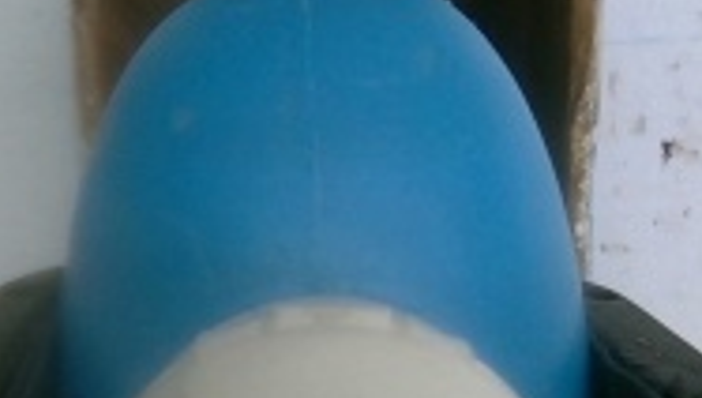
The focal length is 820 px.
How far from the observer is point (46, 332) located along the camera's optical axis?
0.09 meters

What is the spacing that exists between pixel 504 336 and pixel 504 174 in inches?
0.69

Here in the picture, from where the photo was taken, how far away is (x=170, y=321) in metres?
0.08

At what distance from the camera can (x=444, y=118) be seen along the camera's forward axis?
0.293 ft

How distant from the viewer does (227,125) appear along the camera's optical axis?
8.4cm

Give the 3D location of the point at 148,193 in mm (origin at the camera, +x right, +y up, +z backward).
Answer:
(-21, 1, -83)

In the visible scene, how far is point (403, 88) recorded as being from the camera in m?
0.09

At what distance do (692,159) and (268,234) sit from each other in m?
0.29

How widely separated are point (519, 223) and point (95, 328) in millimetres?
46

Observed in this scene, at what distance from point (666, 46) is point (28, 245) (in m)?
0.26

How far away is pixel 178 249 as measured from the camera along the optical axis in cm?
7.9

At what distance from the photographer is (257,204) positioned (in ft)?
0.26

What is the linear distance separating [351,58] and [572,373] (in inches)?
1.62

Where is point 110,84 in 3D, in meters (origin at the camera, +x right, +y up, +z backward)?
(-0.051, 0.024, -0.170)

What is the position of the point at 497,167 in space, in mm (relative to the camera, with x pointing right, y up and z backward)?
(15, 3, -90)

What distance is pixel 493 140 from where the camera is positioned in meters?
0.09

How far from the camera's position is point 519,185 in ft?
0.30

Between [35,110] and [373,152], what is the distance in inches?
11.00
